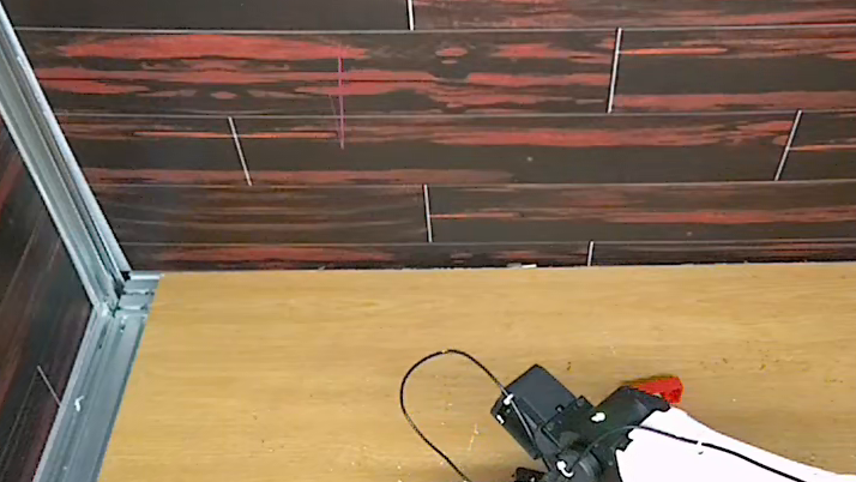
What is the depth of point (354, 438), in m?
1.075
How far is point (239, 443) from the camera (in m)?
1.064
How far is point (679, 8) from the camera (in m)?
0.935
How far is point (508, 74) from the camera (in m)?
0.997
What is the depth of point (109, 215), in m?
1.188
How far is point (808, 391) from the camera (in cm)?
110.5
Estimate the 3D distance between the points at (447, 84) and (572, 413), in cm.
46.1
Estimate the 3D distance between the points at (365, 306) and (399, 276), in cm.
7.5
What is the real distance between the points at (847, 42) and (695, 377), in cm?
42.1
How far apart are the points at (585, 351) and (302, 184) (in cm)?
42.5
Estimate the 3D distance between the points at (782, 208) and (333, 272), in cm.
62.1
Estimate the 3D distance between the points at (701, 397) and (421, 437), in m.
0.441
